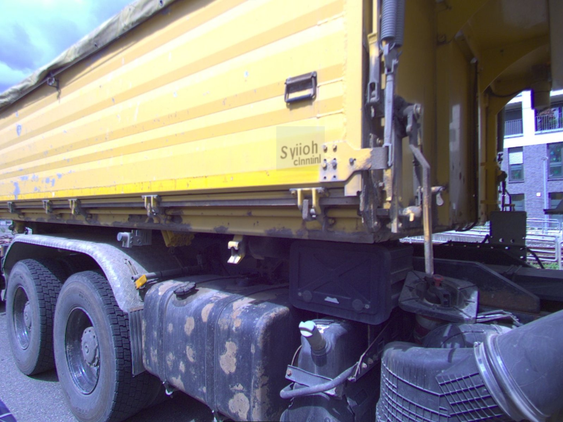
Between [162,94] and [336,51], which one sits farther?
[162,94]

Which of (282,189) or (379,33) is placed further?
(282,189)

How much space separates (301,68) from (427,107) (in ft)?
1.63

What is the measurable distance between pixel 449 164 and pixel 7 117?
12.3 ft

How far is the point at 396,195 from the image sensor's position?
1073 mm

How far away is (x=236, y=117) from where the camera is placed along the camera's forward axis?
148 cm

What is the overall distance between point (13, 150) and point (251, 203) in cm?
292

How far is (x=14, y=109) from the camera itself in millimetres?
3012

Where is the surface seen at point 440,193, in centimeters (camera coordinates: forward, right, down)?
(127, 55, -6)

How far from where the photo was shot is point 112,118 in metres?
1.71

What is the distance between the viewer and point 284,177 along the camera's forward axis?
170cm

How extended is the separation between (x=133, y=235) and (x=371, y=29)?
2275 mm

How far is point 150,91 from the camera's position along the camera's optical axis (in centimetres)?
150

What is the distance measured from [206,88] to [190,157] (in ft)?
1.77

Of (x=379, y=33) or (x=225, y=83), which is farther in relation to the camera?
(x=225, y=83)

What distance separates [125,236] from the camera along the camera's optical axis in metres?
2.69

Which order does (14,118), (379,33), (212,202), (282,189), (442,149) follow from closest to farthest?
(379,33)
(442,149)
(282,189)
(212,202)
(14,118)

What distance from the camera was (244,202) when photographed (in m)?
1.46

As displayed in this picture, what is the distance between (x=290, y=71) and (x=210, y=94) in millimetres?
391

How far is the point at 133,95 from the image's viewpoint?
60.9 inches

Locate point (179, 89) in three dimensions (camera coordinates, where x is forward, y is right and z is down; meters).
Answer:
(1.49, -0.44, -0.51)

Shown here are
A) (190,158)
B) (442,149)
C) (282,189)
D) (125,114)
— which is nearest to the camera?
(442,149)

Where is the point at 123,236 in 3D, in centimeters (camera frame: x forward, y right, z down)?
(270, -126, 20)
